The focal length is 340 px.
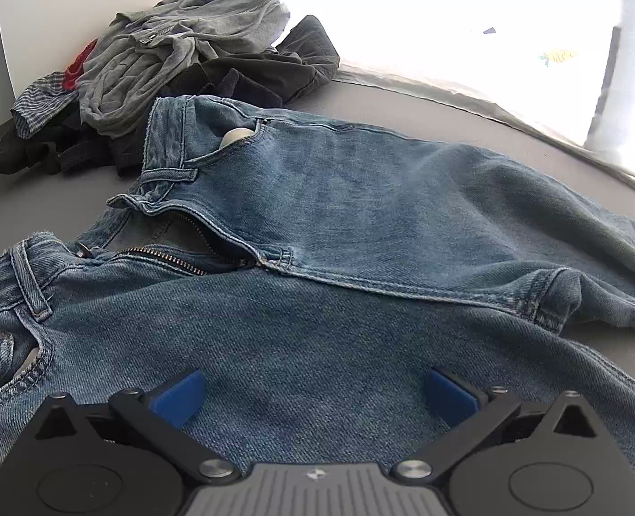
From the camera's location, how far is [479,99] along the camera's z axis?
0.480 meters

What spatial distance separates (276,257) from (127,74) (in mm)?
371

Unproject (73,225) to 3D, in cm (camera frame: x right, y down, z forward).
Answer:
(-22.4, -3.7, 24.9)

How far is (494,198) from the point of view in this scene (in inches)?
9.67

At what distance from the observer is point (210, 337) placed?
0.496 ft

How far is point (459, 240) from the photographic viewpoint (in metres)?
0.219

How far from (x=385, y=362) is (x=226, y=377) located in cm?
7.2

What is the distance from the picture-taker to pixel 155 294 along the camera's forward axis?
0.162 metres

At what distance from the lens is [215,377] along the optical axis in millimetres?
139

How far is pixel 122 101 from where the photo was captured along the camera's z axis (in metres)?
0.343

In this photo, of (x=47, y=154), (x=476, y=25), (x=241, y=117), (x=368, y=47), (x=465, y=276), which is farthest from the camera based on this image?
(x=368, y=47)

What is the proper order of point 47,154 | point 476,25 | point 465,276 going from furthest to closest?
point 476,25 → point 47,154 → point 465,276

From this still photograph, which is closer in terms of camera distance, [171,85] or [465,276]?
[465,276]

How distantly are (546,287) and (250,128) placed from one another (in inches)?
10.71

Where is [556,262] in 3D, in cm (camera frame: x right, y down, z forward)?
(18.4, -0.2, 21.2)

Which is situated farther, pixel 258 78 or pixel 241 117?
pixel 258 78

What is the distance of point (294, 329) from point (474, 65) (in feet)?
1.863

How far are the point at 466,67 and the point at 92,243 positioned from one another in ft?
1.989

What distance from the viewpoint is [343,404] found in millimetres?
132

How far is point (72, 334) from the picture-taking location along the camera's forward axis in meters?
0.146

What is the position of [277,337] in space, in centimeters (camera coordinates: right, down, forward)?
(-1.9, 3.7, 15.2)

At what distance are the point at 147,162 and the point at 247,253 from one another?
0.519 feet

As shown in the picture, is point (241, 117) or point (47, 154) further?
point (47, 154)
